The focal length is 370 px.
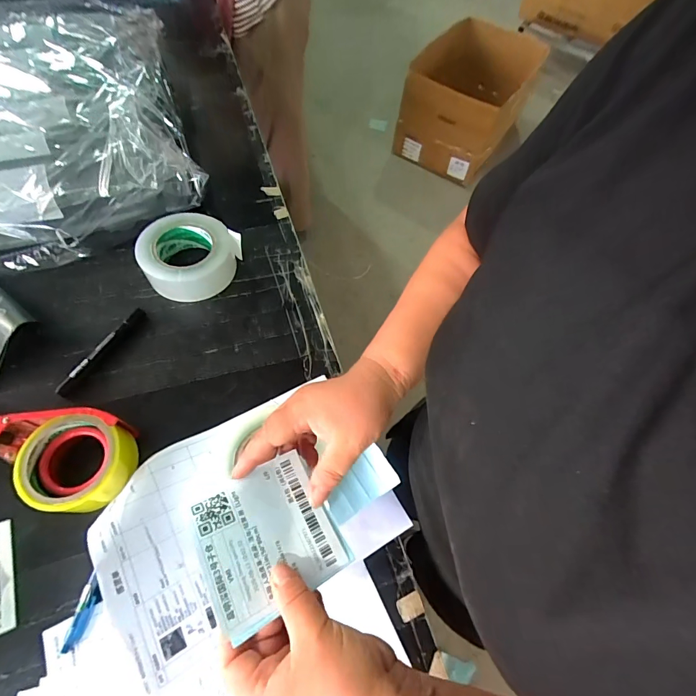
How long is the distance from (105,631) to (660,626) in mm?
443

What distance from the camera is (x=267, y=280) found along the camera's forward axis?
0.571 metres

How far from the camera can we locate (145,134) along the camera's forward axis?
0.550 m

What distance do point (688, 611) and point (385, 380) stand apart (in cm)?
21.2

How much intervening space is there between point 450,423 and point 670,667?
13.6 cm

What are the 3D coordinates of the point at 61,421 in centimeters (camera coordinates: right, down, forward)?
(-30.1, 7.8, 39.6)

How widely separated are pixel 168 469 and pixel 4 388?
0.242 m

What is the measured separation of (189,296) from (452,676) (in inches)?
49.93

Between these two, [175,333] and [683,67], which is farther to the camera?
[175,333]

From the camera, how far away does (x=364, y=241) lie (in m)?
1.887

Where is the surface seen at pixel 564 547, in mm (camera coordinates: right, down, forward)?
(99, 91, 169)

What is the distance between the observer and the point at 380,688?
219 mm

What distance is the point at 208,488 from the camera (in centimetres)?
41.7

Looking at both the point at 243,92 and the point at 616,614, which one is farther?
the point at 243,92

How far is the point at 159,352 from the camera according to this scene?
49.5 cm

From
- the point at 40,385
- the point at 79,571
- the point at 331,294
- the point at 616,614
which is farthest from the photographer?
the point at 331,294

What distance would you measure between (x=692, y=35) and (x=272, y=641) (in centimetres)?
41.3

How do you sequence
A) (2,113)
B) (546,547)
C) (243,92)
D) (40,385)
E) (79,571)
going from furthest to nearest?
(243,92) > (2,113) > (40,385) > (79,571) > (546,547)

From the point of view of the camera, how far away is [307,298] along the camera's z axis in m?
0.563

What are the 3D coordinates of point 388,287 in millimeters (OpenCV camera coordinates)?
(210, -311, 1918)

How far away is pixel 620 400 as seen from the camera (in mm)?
160

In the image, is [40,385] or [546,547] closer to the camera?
[546,547]

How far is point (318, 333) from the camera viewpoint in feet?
1.752
